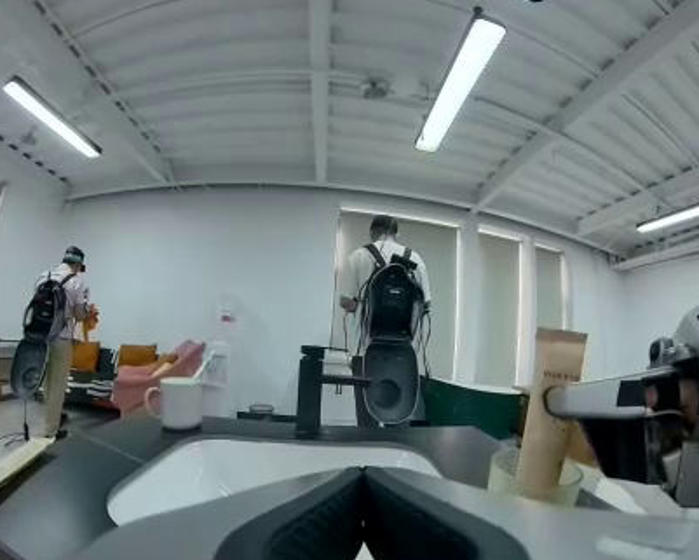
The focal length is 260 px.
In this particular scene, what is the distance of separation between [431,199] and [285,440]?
10.387 ft

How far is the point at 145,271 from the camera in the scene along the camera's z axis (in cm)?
277.5

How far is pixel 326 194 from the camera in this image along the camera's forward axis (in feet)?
10.499

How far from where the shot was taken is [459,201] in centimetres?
308.3

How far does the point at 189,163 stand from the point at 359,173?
196.3 centimetres

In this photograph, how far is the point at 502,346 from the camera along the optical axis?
3.009 metres

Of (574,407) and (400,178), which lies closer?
(574,407)

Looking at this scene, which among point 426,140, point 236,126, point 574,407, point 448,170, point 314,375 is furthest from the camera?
point 448,170

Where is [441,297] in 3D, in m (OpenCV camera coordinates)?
(1.121, 0.187, 3.094)

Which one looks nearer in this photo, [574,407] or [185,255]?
[574,407]

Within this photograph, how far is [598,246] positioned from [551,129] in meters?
2.996

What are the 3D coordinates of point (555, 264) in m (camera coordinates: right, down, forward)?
(3.077, -0.379, 3.388)

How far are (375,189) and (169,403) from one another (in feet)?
9.738

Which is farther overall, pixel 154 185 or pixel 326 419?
pixel 154 185

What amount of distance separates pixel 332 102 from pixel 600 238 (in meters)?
4.348

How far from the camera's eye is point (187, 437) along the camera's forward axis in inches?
15.47

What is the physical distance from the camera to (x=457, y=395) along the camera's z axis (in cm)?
214.1

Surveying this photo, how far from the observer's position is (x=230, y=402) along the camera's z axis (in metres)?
2.336

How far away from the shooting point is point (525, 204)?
3.162 metres

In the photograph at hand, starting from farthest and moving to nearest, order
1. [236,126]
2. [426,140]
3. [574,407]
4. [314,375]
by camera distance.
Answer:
1. [236,126]
2. [426,140]
3. [314,375]
4. [574,407]

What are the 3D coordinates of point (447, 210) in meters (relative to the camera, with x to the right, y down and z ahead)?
(1.236, -0.935, 3.314)

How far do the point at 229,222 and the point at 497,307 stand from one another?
11.329ft

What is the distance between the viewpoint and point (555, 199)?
9.470 ft
